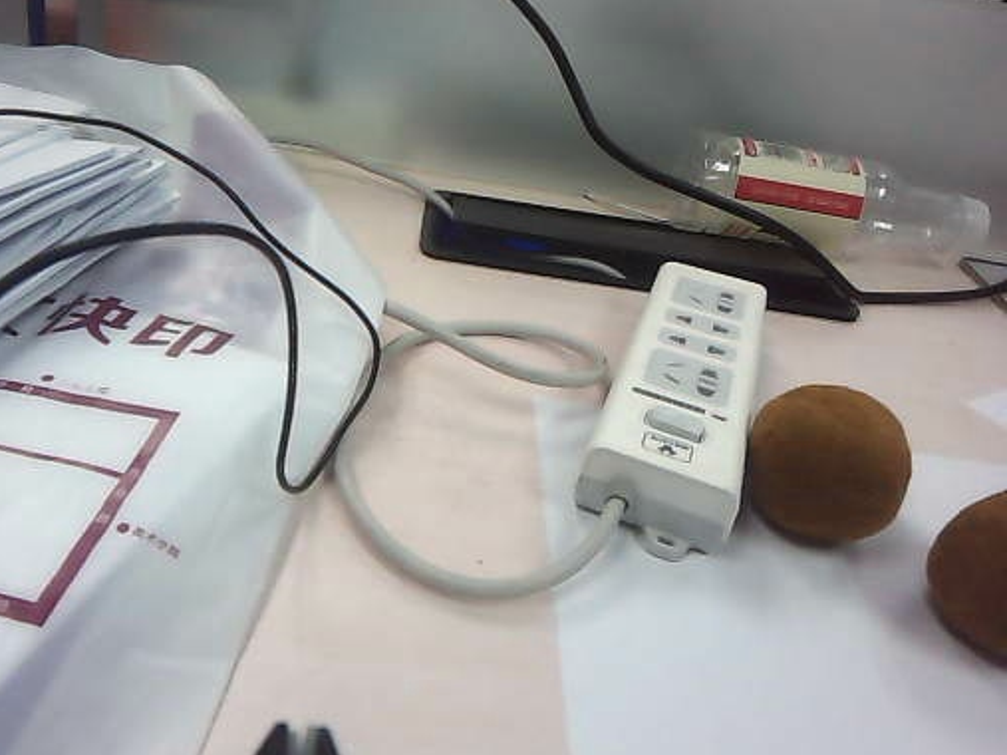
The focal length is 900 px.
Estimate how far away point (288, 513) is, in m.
0.33
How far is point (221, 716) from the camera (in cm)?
25.9
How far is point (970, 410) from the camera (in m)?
0.47
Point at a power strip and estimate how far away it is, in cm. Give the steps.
Position in the image: (678, 402)
Edges: (615, 382), (749, 425)
Span in the image = √((749 - 615)² + (425 - 382)²) = 141 px
True span ≈ 5.4 cm
Depth = focal length · true span / span in the image = 900 · 5.4 / 141 = 34.5 cm
